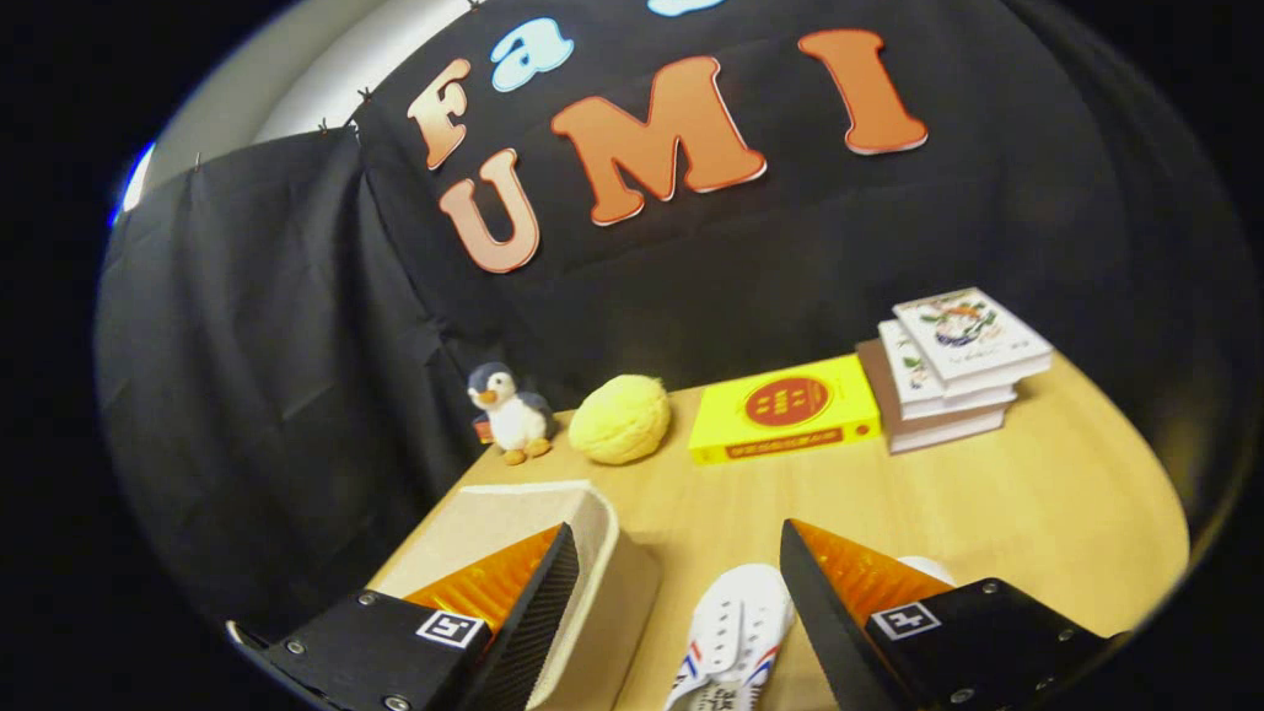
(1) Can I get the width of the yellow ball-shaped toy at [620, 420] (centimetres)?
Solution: 15.3 centimetres.
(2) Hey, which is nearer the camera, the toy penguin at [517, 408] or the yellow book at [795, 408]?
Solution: The yellow book.
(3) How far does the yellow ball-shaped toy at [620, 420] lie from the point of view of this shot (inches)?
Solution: 23.2 inches.
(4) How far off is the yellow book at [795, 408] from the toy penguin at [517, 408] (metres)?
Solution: 0.512 metres.
